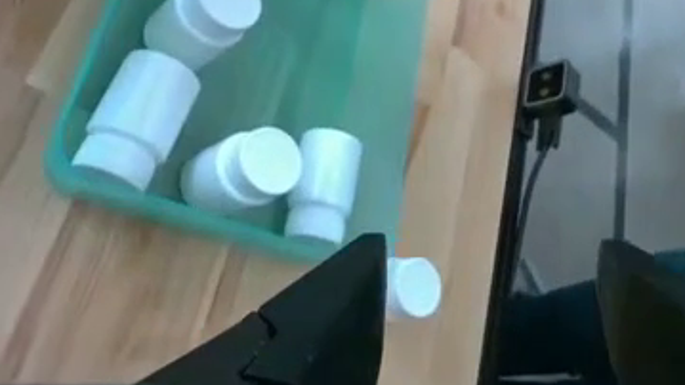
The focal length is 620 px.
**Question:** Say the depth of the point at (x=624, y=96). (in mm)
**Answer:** 2566 millimeters

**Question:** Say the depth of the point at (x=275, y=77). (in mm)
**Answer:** 426 millimeters

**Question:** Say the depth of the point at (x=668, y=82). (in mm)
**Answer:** 2856 millimeters

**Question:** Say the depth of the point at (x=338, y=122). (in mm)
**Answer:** 450 millimeters

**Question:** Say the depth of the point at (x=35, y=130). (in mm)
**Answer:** 337 millimeters

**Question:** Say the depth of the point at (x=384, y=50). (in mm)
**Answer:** 461 millimeters

